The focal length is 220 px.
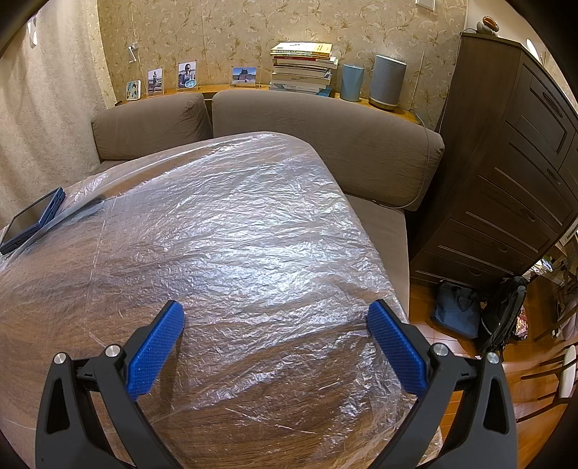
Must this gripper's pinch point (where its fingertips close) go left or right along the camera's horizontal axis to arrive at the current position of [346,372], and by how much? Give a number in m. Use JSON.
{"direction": "right", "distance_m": 0.034}

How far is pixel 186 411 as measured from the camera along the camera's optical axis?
83 millimetres

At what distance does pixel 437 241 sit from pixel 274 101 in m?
0.879

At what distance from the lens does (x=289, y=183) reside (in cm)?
17.8

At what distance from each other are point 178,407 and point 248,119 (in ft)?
2.891

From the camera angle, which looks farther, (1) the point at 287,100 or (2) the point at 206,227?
(1) the point at 287,100

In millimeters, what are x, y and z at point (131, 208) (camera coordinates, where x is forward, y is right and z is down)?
(161, -128, -30)

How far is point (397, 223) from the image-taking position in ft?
2.758

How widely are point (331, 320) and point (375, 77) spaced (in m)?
0.972

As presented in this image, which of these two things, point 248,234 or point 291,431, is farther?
point 248,234

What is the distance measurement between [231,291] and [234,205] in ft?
0.221

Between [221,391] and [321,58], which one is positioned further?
[321,58]

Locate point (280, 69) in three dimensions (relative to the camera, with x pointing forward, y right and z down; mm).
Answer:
(693, 4, -698)

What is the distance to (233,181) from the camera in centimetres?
17.8

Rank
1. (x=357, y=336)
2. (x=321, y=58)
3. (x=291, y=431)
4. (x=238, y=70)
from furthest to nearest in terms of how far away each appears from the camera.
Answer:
(x=238, y=70) > (x=321, y=58) > (x=357, y=336) > (x=291, y=431)

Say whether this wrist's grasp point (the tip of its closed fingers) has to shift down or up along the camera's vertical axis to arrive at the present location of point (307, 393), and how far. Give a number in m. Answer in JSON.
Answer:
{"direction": "down", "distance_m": 0.038}

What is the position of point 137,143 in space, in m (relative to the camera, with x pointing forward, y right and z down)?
(0.928, -0.757, -0.537)

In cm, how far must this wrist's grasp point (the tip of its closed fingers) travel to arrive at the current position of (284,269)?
2.2

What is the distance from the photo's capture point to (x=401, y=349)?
7.4 cm

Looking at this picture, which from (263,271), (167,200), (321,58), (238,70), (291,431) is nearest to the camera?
(291,431)

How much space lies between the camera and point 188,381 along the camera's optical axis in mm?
93

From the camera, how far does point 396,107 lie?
758 millimetres

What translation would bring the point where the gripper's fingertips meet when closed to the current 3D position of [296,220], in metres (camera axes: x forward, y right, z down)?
(0.026, 0.011, -0.053)

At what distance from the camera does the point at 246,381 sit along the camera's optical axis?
0.096 meters

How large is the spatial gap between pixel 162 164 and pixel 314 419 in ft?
0.787

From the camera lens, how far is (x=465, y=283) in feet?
2.999

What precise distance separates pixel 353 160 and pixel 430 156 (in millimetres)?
302
